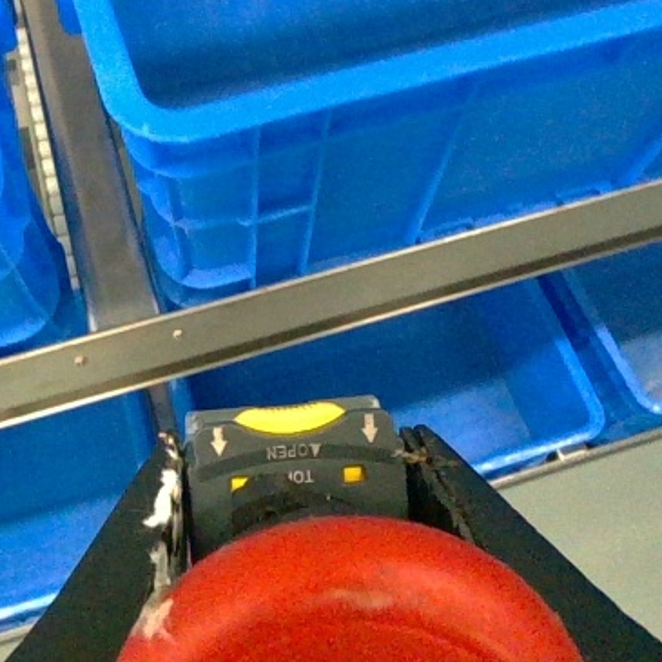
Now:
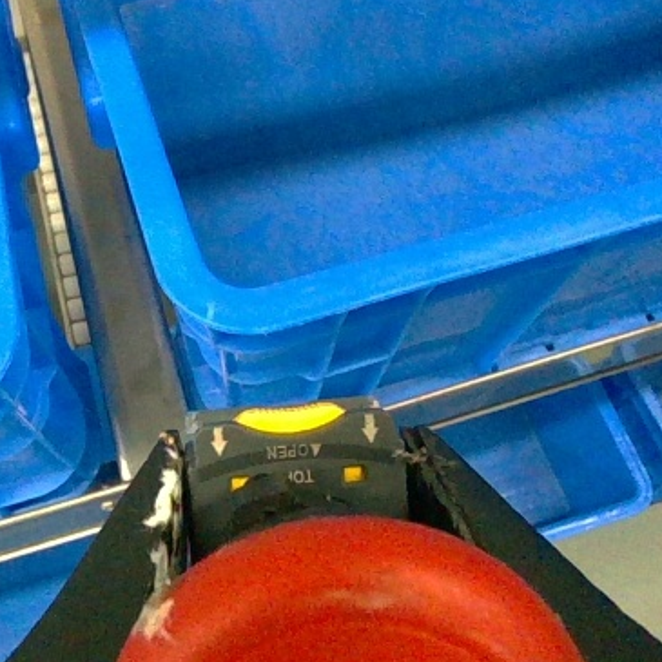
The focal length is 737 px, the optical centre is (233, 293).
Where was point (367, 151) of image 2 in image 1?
[317, 71]
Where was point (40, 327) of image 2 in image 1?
[16, 177]
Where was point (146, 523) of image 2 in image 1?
on the gripper
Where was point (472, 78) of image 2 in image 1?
[413, 9]
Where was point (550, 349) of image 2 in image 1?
[470, 228]
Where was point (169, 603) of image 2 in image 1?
on the gripper
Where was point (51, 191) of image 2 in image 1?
[35, 103]
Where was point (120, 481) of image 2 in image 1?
[89, 334]
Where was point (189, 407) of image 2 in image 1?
[150, 274]
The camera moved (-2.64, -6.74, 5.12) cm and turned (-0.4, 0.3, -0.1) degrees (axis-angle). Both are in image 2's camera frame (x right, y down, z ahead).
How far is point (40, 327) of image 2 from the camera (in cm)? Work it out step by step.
Same point in image 1: (16, 177)
Lens distortion: small
With the camera's turn undone = (16, 177) rotated by (0.4, -0.3, 0.1) degrees = (12, 171)
Parallax in y = 171 − 327 = -156 px
Pixels from centre = 171 − 293 = -122 px
Depth = (focal length × move down − pixels from centre × move ahead) ÷ parallax = (737 × (-6.74) − (-122) × 5.12) ÷ (-156) = (-4967.38 − (-624.64)) ÷ (-156) = -4342.74 ÷ (-156) = 27.8 cm
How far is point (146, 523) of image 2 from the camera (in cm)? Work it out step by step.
Same point in image 1: it moves with the camera, so can't triangulate
Estimated depth ≈ 7.5 cm
